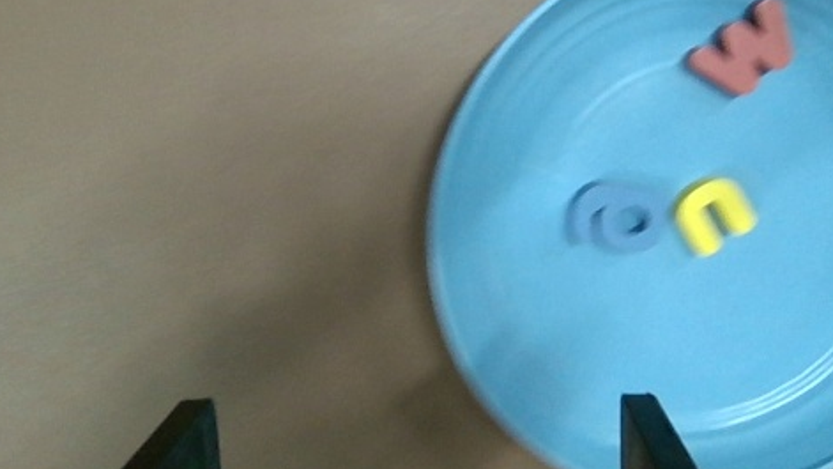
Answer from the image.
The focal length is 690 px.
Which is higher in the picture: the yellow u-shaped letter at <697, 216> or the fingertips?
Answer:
The yellow u-shaped letter at <697, 216> is higher in the picture.
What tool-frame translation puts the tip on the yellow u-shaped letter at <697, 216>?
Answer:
About 0.09 meters right, 0.03 meters up and 0.08 meters forward.
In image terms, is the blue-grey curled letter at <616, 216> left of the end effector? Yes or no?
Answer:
no
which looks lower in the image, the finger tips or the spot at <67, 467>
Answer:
In the image, the spot at <67, 467> appears lower than the finger tips.
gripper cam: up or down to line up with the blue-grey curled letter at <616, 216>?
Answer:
Should be up.
